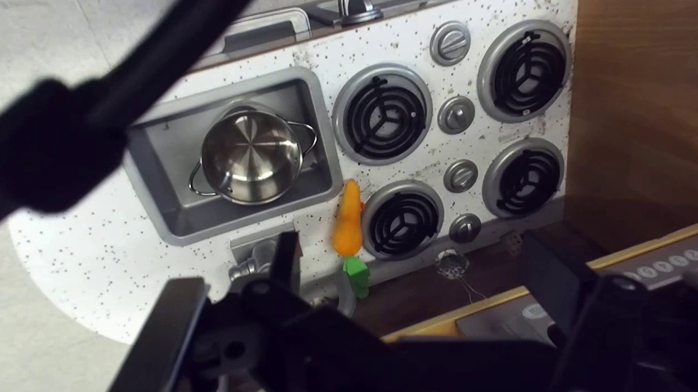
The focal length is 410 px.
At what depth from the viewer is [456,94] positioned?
0.53 m

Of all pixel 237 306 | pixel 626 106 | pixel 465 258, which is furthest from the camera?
pixel 465 258

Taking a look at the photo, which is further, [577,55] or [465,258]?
[465,258]

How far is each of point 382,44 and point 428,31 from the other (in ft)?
0.19

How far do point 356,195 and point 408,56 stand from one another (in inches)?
7.57

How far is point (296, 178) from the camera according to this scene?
0.57 m

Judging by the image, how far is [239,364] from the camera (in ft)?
0.34

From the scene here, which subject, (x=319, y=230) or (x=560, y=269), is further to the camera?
(x=319, y=230)

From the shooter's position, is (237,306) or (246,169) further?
(246,169)

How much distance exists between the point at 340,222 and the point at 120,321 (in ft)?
1.13

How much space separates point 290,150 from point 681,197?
1.528ft

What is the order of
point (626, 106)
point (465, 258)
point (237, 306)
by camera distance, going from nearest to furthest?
1. point (237, 306)
2. point (626, 106)
3. point (465, 258)

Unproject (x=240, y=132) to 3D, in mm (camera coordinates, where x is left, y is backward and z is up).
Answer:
(142, -534, 83)

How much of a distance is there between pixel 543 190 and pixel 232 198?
0.47m

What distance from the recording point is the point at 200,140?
1.826 ft

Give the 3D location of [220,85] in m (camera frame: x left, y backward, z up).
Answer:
(0.151, -0.482, 0.130)

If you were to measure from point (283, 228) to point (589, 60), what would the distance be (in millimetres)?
450

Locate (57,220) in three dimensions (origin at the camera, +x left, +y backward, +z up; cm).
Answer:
(36.4, -51.0, -3.0)

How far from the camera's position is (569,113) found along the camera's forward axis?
58.8 cm

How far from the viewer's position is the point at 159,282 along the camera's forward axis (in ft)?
1.87

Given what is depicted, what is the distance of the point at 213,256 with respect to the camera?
568mm

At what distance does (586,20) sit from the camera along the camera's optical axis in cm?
50.0

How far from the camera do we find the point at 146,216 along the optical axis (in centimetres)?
53.0
